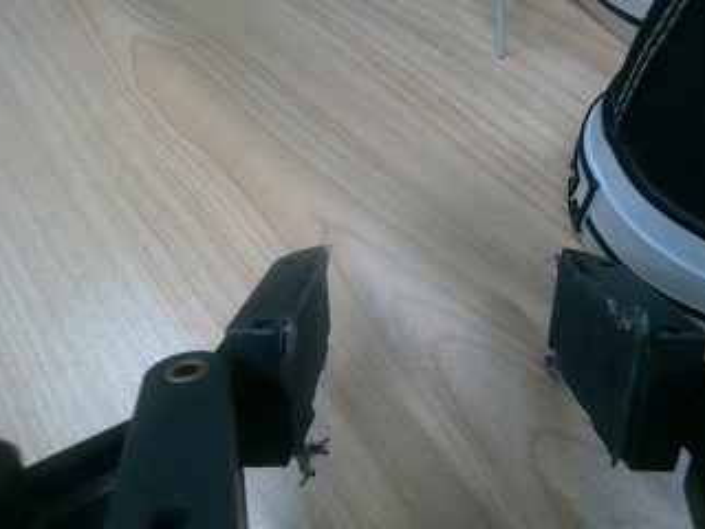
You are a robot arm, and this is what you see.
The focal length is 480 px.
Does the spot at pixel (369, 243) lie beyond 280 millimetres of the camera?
No

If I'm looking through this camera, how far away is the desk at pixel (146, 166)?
160 millimetres

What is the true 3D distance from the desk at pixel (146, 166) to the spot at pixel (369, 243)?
81 millimetres

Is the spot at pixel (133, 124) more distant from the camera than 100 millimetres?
Yes

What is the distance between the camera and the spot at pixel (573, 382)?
86 millimetres

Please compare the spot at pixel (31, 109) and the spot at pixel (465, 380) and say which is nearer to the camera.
The spot at pixel (465, 380)

